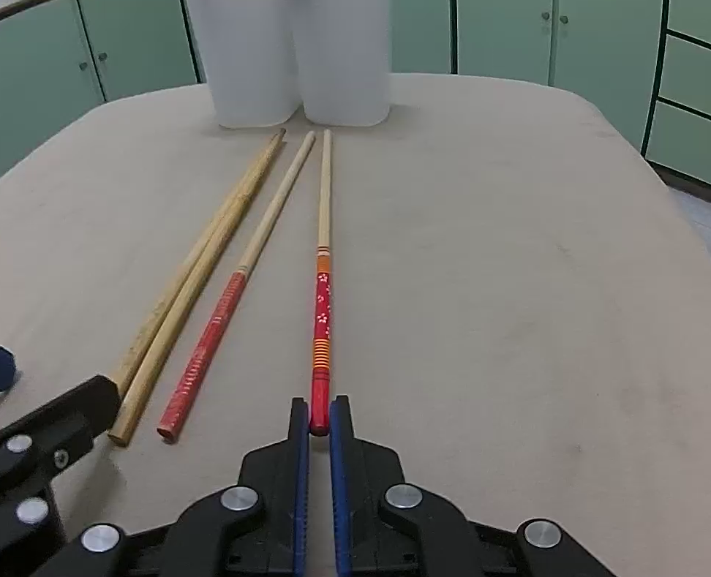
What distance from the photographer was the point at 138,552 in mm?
63

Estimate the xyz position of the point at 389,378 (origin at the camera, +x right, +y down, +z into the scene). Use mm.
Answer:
(11, 29, 144)

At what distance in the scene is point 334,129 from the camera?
0.312 meters

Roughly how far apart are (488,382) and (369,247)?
8.4cm

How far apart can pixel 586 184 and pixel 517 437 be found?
0.178 m

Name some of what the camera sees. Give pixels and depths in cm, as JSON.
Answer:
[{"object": "flowered chopstick", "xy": [321, 300], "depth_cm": 16.8}]

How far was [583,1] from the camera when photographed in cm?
105.4

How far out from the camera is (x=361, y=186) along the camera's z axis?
242mm

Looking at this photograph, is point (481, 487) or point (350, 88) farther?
point (350, 88)

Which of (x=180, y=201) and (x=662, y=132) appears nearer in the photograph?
(x=180, y=201)

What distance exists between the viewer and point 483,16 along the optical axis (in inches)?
50.56

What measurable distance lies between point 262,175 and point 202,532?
228 mm

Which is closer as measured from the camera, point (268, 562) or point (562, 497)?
point (268, 562)

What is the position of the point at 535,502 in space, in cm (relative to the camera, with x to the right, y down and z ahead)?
(5.1, 5.9, 10.7)

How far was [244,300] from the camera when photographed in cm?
17.7

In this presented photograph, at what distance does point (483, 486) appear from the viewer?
0.370 ft

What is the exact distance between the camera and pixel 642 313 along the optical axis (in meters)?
0.157

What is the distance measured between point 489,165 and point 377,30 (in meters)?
0.119
